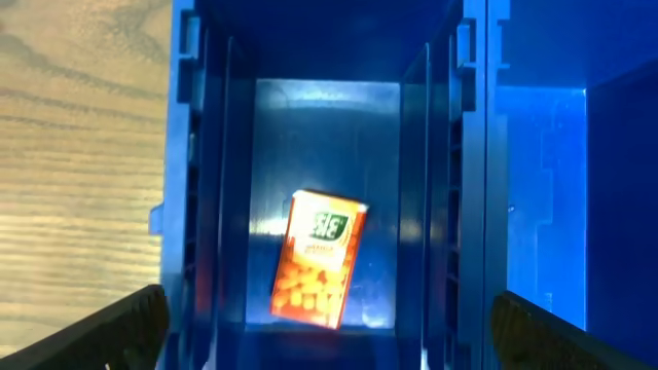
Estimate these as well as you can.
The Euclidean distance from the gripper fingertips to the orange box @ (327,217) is 7 centimetres.
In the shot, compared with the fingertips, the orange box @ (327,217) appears higher.
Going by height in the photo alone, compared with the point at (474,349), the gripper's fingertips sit higher.
